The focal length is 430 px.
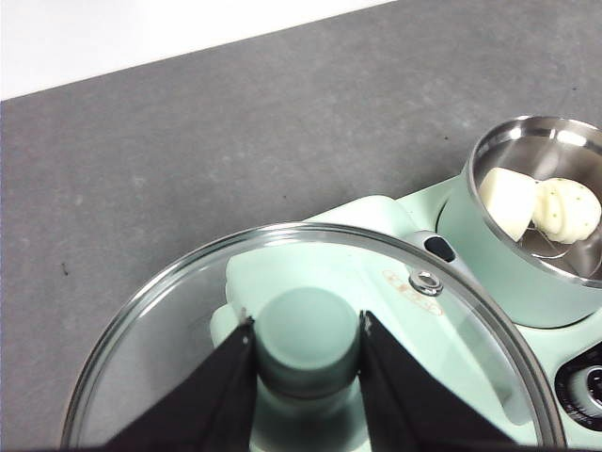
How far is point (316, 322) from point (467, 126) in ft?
1.67

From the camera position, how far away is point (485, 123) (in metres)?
0.56

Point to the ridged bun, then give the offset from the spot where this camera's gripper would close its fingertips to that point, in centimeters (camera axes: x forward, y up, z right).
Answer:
(567, 210), offset (21.2, 4.2, 20.2)

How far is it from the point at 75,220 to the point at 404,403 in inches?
17.85

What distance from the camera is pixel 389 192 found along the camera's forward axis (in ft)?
1.60

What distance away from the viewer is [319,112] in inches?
21.78

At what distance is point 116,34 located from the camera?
53.6 cm

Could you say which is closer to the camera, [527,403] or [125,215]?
[527,403]

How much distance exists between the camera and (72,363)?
37.0 centimetres

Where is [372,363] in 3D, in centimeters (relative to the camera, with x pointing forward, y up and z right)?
(9.8, -3.2, 1.5)

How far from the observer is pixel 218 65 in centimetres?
59.3

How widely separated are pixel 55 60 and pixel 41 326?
33.4cm

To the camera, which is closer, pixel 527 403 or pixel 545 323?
pixel 527 403

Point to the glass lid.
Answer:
(310, 377)

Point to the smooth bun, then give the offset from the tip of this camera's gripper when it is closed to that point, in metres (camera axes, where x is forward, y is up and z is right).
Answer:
(507,200), offset (0.211, 0.050, 0.154)

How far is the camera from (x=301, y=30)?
64.5cm

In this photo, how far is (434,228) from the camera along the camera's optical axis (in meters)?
0.39

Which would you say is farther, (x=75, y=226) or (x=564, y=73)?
(x=564, y=73)

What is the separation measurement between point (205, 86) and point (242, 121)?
0.08 m

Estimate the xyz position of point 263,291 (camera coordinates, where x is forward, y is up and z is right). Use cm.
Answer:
(16.3, -2.5, -1.7)
